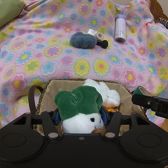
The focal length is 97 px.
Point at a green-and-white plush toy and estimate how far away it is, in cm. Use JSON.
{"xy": [80, 103], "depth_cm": 10.8}
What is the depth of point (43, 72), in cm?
26.4
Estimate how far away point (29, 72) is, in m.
0.256
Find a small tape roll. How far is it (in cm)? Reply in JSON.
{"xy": [100, 36], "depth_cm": 43.2}
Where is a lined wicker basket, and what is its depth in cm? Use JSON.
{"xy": [58, 85], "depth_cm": 26.6}
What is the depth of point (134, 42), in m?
0.457
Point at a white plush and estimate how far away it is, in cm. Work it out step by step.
Pixel: (107, 93)
Edge pixels: (90, 79), (118, 106)
Span in pixels = sqrt((118 - 90)^2 + (106 - 79)^2) = 39 px
Actual span ≈ 10.5 cm
Distance = focal length * actual span / span in pixels = 97 * 10.5 / 39 = 26.1 cm
